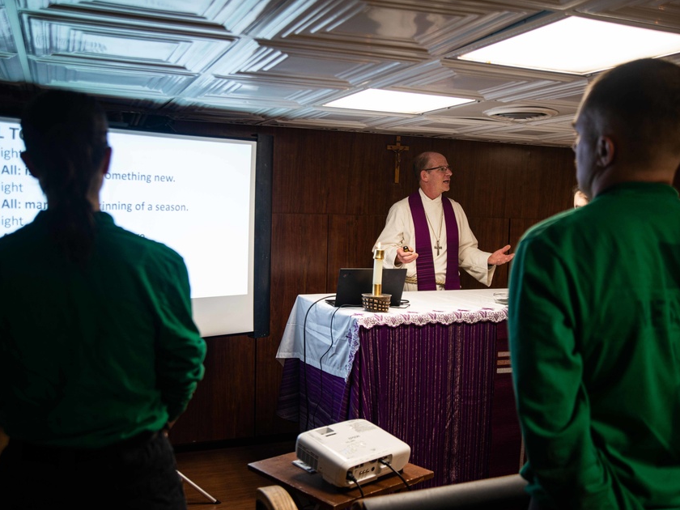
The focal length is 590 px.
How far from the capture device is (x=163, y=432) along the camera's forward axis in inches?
51.0

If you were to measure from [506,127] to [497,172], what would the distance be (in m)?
1.00

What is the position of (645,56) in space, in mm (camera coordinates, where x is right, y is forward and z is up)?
(1255, 2409, 816)

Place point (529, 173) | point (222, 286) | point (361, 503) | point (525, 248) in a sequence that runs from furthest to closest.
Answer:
point (529, 173) → point (222, 286) → point (361, 503) → point (525, 248)

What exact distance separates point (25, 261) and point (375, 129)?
3.68m

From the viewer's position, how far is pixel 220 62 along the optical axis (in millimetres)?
2573

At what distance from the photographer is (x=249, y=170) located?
3671 mm

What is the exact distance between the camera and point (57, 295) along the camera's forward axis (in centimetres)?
115

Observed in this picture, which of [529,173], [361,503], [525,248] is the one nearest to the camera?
[525,248]

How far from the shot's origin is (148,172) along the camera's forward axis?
3.33 meters

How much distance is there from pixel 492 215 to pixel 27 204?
372cm

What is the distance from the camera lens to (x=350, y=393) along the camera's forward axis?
299 centimetres

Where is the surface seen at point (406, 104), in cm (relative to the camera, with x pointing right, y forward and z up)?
(40, 355, 91)

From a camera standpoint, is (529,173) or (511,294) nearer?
(511,294)

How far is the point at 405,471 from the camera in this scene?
2129 millimetres

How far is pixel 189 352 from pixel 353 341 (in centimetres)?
173

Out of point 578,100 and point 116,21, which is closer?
point 116,21

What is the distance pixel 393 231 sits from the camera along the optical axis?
436cm

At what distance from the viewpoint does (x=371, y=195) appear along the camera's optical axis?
4.79 m

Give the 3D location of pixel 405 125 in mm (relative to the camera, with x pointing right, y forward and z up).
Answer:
(481, 4309, 948)

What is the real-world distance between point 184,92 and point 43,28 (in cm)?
120

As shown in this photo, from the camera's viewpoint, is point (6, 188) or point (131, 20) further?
point (6, 188)

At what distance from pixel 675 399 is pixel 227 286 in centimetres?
296
